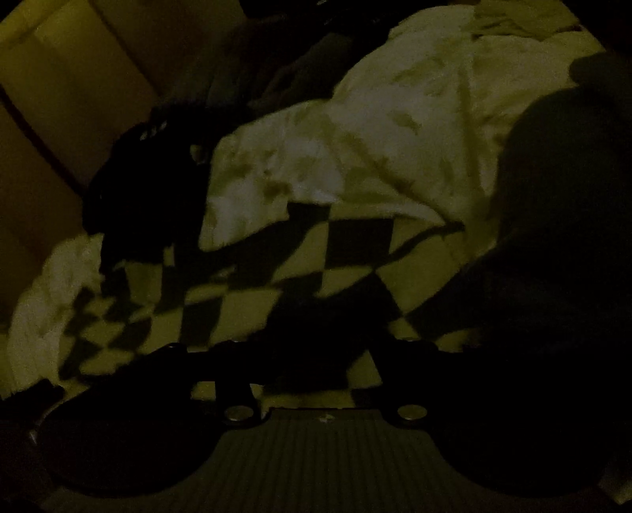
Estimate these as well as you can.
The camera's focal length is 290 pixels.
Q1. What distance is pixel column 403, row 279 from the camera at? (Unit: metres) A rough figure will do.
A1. Around 0.20 metres.

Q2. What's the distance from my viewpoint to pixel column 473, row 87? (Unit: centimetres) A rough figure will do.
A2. Close to 30 centimetres.

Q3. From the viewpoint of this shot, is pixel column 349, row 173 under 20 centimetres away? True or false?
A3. False.

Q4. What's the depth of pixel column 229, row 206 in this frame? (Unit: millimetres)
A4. It's about 388 millimetres away.

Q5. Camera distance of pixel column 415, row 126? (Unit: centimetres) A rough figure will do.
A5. Close to 27 centimetres.

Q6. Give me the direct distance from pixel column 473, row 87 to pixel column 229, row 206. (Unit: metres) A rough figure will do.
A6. I get 0.36 metres.

